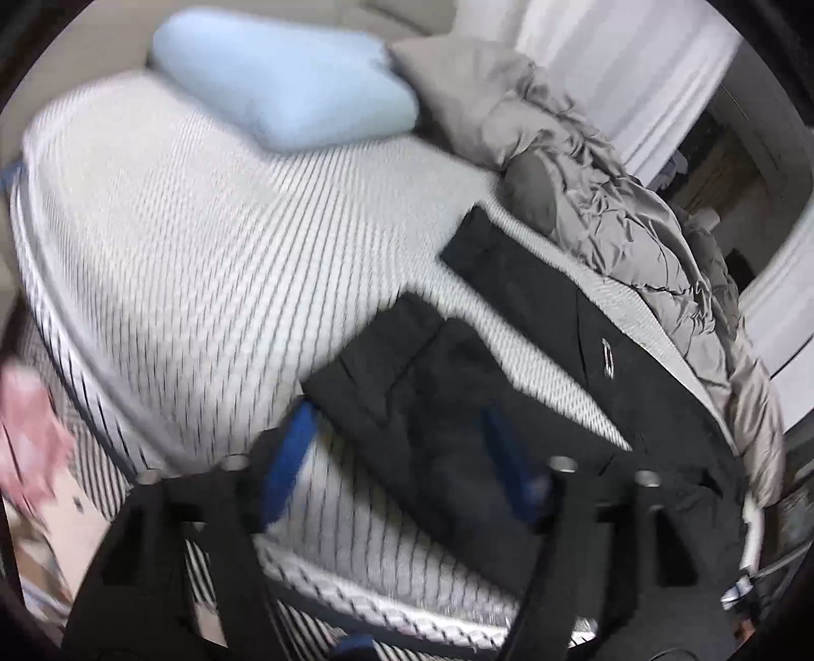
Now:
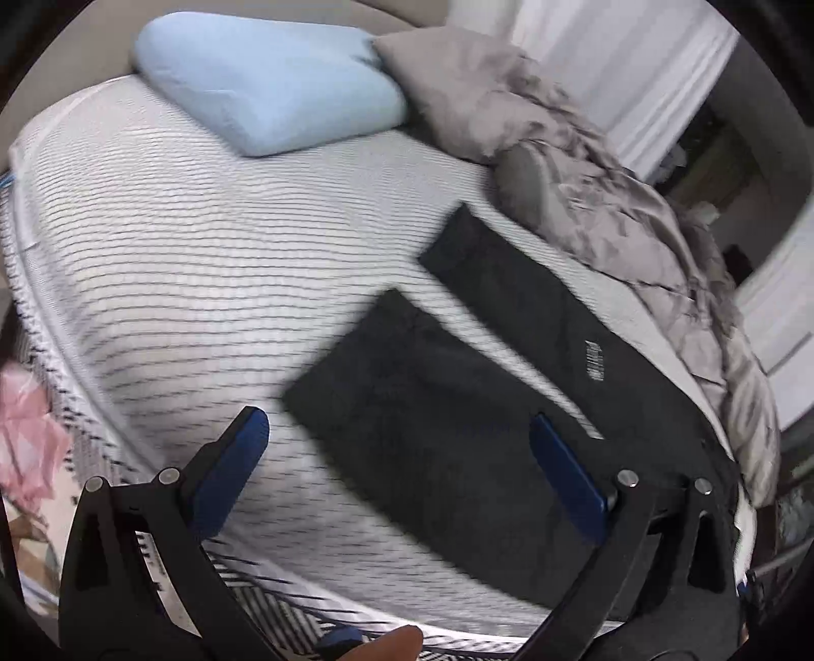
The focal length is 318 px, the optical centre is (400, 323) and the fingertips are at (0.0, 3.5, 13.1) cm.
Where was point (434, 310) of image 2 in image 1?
[457, 305]
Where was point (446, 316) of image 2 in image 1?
[469, 311]
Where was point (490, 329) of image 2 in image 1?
[511, 325]
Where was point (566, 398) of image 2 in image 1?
[585, 394]
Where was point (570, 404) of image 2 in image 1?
[589, 401]
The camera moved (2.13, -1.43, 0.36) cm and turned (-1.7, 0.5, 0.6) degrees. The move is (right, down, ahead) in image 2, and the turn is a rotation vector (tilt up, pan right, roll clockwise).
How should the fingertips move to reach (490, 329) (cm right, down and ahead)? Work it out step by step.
In image 1: (511, 325)
Lens distortion: too large to triangulate
Depth ~ 31.3 cm
Right of the camera ~ 9.1 cm
Down from the camera ~ 0.5 cm
Offset = (right, down, depth) - fingertips = (9.1, 0.5, 31.3) - (0.0, 3.5, 13.1) = (9.1, -3.0, 18.2) cm
Would closing now pinch that exact spot? no
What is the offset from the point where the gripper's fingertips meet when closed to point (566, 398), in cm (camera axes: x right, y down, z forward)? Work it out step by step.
In image 1: (585, 394)
Lens distortion: noticeable, but triangulation still works here
Corrected for the turn = (585, 394) rotated by (1.7, -0.5, -0.6) degrees = (581, 382)
Disparity in y = 382 - 398 = -16 px
Pixels from centre = 382 - 323 = 59 px
Depth = (focal length * move down - pixels from centre * move ahead) / disparity = (318 * (-1.43) - 59 * 0.36) / (-16) = (-454.74 - 21.24) / (-16) = -475.98 / (-16) = 29.7 cm
Right of the camera ~ 17.6 cm
Down from the camera ~ 7.9 cm
Offset = (right, down, depth) - fingertips = (17.6, 7.9, 29.7) - (0.0, 3.5, 13.1) = (17.6, 4.4, 16.6) cm
Would closing now pinch that exact spot? no
